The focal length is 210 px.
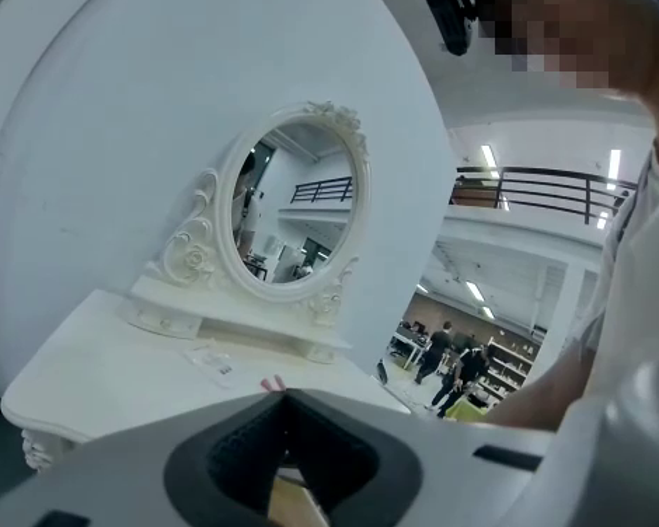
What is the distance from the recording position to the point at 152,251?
0.462m

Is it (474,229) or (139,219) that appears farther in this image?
(474,229)

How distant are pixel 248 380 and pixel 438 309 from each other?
19.098 feet

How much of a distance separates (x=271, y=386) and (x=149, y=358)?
0.912 ft

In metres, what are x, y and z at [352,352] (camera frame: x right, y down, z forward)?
(0.128, 0.445, 1.022)

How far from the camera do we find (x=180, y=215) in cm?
49.5

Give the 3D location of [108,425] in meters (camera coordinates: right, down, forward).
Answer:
(-0.268, 0.204, 0.127)

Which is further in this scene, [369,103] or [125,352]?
[369,103]

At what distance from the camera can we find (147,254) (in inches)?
17.90

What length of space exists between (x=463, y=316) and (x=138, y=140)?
6106mm

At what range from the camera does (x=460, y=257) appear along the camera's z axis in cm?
412.1

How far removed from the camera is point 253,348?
22.28 inches

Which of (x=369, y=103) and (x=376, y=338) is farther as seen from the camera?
(x=376, y=338)

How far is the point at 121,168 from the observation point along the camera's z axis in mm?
375

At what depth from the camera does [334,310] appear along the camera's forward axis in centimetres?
84.5

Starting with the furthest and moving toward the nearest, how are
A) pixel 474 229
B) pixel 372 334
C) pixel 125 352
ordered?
pixel 474 229 → pixel 372 334 → pixel 125 352

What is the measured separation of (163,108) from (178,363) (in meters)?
0.672

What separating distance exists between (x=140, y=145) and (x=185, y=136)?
5.02 inches

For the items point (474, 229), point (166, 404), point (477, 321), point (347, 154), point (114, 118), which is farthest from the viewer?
point (477, 321)

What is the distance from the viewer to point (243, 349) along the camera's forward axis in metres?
0.528

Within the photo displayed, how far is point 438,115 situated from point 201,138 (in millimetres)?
1313

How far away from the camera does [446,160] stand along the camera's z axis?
1239 mm

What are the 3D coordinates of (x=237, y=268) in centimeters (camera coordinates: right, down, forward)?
(-26.6, 1.1, 57.7)
